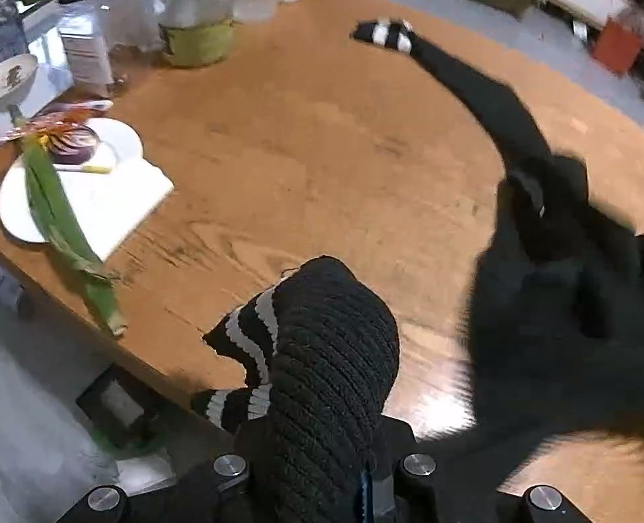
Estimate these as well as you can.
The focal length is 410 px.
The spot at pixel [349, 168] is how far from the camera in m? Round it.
The spot at pixel [349, 168] is at a depth of 0.38 m.
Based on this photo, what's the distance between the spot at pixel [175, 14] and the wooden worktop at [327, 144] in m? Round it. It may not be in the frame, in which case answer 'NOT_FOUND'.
The actual distance between the spot at pixel [175, 14] and the wooden worktop at [327, 144] is close to 0.25 m.
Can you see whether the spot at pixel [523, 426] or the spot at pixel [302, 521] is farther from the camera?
Between the spot at pixel [302, 521] and the spot at pixel [523, 426], the one that lies farther from the camera is the spot at pixel [523, 426].
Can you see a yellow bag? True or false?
False
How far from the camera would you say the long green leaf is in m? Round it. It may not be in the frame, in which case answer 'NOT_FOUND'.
The long green leaf has a depth from the camera of 0.29 m.
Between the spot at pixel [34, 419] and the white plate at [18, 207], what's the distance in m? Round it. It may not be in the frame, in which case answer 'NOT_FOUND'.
In the real scene, the spot at pixel [34, 419] and the white plate at [18, 207] are separated by 0.50 m, point to point.
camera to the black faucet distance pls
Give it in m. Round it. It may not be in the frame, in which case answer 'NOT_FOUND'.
NOT_FOUND
